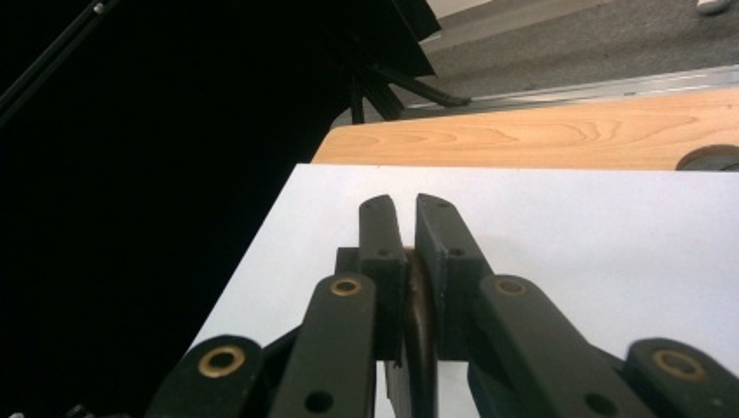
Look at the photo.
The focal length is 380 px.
> Compare the depth of the spot at <47, 115> and the spot at <384, 187>. Which is farther?
(1) the spot at <47, 115> (2) the spot at <384, 187>
(1) the spot at <47, 115>
> Is the spot at <431, 44> nearer to the point the photo was taken from than the spot at <673, 65>?
(1) No (2) Yes
(1) No
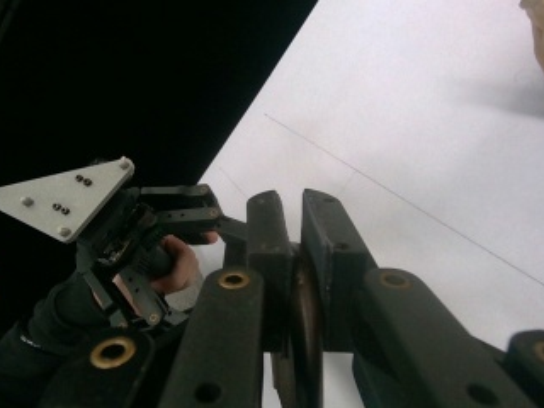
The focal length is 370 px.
> Compare the depth of the spot at <306, 94> and the spot at <369, 184>. Which is farther?
(1) the spot at <369, 184> (2) the spot at <306, 94>
(2) the spot at <306, 94>
> Is the spot at <330, 303> nearer to the point the photo was taken from than the spot at <327, 123>?
(1) No (2) Yes
(2) Yes
